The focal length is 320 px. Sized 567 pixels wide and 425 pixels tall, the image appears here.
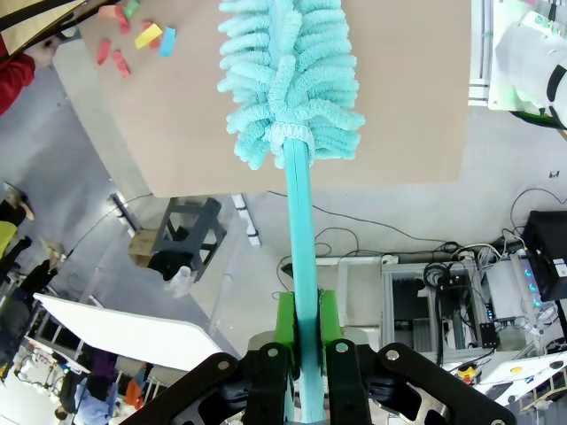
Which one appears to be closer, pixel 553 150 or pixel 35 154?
pixel 553 150

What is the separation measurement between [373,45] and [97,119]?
1.727 metres

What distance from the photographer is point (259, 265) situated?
228.6cm

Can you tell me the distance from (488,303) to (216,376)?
2189 mm

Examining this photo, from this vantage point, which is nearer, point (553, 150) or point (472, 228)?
point (553, 150)

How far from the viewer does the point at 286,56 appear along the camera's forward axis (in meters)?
0.123

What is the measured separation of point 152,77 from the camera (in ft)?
1.479

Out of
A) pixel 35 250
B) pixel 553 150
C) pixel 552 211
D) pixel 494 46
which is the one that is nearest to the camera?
pixel 494 46

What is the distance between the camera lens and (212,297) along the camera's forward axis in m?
2.757

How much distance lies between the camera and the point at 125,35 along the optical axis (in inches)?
15.67

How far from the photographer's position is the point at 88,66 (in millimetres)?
1298

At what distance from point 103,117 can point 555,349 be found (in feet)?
15.912

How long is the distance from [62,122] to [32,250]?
213.3 cm

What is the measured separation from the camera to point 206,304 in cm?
290.0

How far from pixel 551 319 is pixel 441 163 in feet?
6.474

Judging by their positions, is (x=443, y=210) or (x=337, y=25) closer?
(x=337, y=25)

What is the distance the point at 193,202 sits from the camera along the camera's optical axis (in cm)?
189.6

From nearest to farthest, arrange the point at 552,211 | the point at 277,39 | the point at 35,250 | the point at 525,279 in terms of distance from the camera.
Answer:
the point at 277,39, the point at 552,211, the point at 525,279, the point at 35,250

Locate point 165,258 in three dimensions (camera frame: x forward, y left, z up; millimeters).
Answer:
(1618, 672, -178)

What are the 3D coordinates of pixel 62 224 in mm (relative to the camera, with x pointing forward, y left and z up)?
(2303, 1991, 11)

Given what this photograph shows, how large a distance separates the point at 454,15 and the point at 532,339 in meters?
2.006

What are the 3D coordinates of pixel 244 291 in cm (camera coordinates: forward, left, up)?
(257.0, 37.7, -54.1)

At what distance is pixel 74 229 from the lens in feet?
7.646
